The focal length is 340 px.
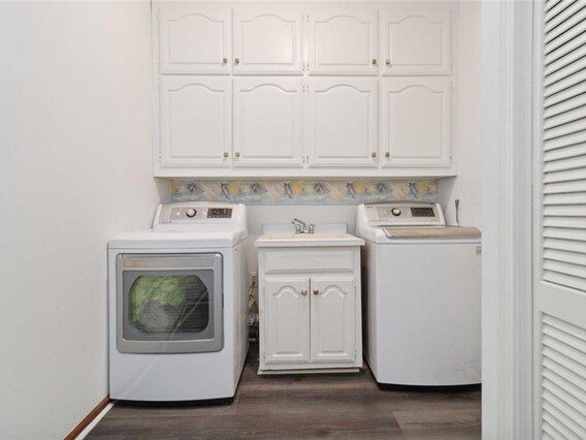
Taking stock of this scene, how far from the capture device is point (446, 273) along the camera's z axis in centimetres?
191

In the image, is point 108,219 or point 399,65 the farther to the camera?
point 399,65

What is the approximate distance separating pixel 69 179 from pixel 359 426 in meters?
1.73

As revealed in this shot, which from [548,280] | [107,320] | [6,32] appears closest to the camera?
[548,280]

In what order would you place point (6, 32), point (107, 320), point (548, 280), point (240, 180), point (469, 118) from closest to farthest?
1. point (548, 280)
2. point (6, 32)
3. point (107, 320)
4. point (469, 118)
5. point (240, 180)

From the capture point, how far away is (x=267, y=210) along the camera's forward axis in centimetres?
269

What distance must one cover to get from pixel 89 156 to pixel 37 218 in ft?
1.47

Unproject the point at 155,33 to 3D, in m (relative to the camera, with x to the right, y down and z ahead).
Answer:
(-0.93, -1.26, 2.31)

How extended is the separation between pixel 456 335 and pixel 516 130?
1.40m

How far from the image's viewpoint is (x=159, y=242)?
5.80 ft

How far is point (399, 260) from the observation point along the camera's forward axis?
1.92m

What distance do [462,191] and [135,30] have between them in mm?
2352

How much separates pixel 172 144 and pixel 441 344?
2095 millimetres

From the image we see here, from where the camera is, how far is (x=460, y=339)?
192 centimetres

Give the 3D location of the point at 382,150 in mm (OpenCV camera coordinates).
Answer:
(621, -485, 2401)

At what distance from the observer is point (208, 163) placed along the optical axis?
2360mm

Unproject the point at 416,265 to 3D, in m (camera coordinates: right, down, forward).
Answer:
(0.68, 0.25, 1.91)

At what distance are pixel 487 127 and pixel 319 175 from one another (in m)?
1.48

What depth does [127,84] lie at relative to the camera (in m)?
1.99

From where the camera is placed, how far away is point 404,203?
2.63m

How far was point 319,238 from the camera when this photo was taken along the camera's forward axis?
215 cm

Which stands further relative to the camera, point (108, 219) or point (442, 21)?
point (442, 21)

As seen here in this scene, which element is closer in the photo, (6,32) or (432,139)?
(6,32)
